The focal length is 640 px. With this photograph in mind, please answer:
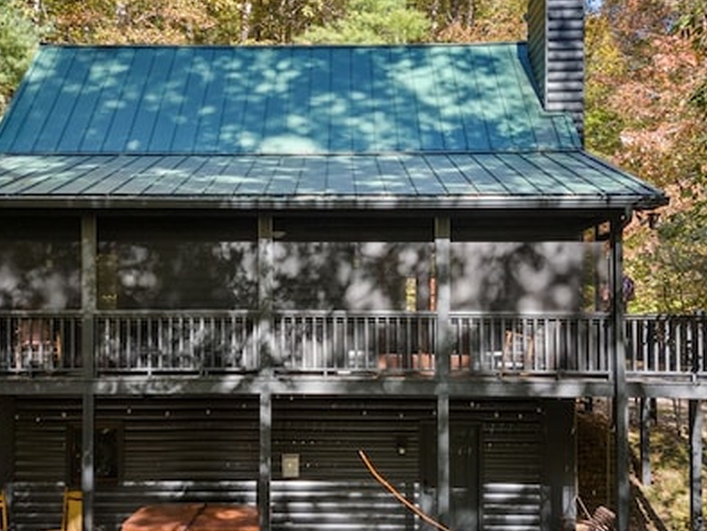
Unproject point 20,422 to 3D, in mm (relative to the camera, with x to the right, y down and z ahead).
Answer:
(-6134, 2889, 11133)

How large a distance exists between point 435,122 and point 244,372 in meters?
6.22

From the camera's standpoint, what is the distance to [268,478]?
9.39 meters

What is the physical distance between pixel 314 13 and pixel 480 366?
18.7 metres

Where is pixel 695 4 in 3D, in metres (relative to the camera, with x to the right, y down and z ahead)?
(5.28, -4.05, 10.83)

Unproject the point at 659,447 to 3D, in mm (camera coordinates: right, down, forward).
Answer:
(6777, 4094, 14864)

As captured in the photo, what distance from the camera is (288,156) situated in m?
11.8

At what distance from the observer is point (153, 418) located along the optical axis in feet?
37.3

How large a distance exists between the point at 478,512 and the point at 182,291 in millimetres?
6752

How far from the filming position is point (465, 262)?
11567mm

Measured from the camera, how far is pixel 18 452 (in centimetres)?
1111

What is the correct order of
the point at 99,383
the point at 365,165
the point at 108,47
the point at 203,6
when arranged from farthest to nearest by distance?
the point at 203,6
the point at 108,47
the point at 365,165
the point at 99,383

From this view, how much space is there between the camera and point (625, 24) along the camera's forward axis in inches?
943

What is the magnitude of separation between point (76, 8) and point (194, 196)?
17.5 m

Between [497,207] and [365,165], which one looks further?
[365,165]

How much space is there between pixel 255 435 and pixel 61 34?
1742cm

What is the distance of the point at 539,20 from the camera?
43.6ft

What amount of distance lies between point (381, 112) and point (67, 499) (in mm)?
9346

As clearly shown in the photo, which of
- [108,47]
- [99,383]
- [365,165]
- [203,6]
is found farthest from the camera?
[203,6]

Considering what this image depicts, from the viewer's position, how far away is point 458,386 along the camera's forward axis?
9.87 m

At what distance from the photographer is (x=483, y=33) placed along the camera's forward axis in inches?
1001

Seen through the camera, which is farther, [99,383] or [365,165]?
[365,165]

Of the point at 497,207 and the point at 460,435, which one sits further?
the point at 460,435
